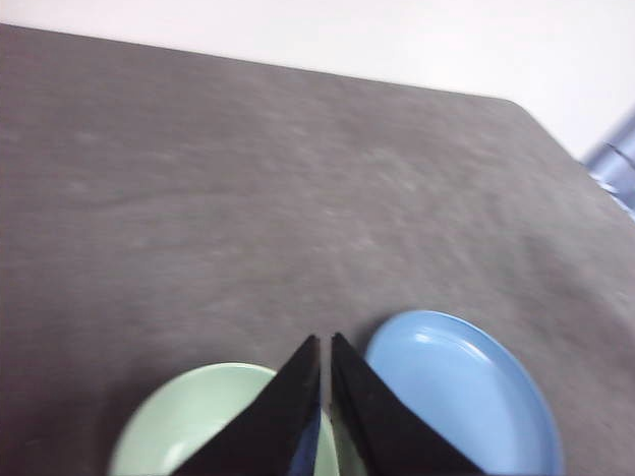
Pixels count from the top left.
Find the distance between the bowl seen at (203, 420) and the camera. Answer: 32.2 cm.
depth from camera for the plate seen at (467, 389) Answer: 45.2 cm.
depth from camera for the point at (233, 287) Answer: 42.7 cm.
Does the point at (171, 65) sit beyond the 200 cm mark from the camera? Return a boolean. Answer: False
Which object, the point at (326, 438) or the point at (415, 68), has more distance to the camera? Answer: The point at (415, 68).
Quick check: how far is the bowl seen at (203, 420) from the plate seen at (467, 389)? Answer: 26.1 cm.
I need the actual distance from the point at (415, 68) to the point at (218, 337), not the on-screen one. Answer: 70.5 cm.
